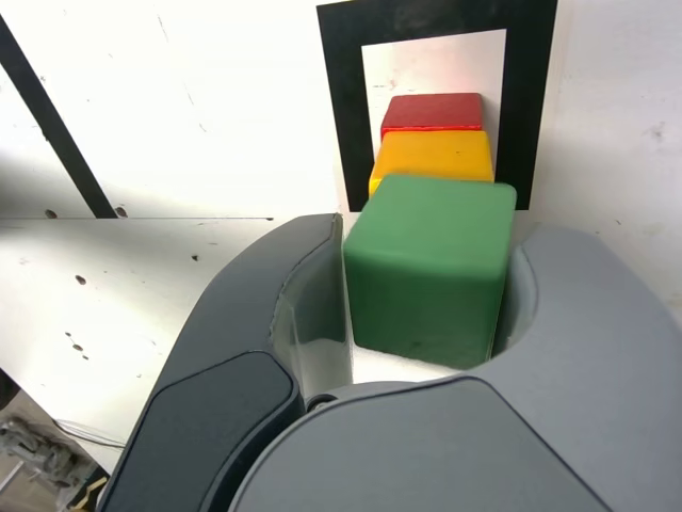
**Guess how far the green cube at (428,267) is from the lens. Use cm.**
about 9.6 cm

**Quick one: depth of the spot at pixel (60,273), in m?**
about 0.351 m

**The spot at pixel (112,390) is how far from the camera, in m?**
about 0.472 m

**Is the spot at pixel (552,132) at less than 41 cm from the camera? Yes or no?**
yes

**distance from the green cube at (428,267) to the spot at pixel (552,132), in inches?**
about 5.4 in

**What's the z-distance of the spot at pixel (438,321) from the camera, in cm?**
about 10.3 cm

